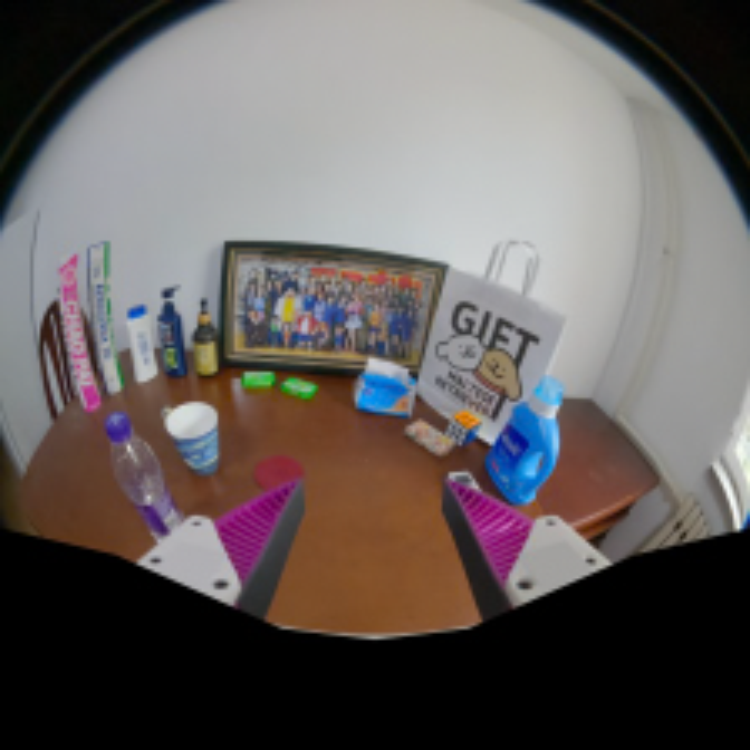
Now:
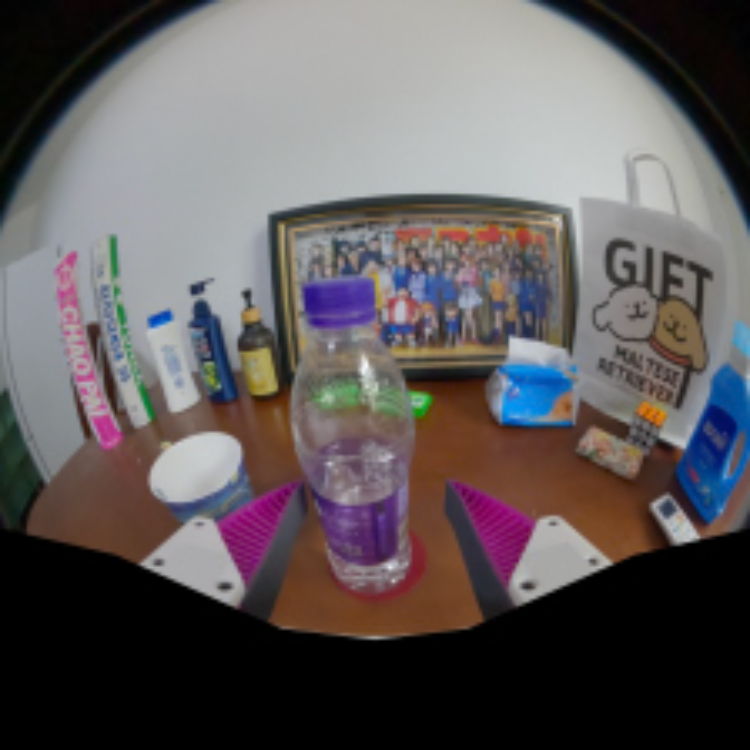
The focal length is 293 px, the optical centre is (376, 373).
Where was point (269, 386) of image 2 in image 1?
[211, 369]
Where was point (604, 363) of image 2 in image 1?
[439, 380]
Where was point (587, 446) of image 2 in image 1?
[411, 431]
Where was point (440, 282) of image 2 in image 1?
[334, 309]
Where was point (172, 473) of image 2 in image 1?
[176, 425]
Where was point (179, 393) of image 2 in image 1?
[145, 368]
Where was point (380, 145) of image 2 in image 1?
[315, 195]
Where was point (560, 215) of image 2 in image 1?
[439, 269]
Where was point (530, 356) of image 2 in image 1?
[382, 370]
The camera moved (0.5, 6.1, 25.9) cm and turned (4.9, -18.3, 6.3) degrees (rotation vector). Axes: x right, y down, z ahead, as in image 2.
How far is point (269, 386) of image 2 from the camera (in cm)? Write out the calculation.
Same point in image 1: (211, 369)
Lens distortion: too large to triangulate
Depth by eye ≈ 51.2 cm
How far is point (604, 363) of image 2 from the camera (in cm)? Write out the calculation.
Same point in image 1: (439, 380)
Lens distortion: too large to triangulate
Depth by eye ≈ 36.7 cm
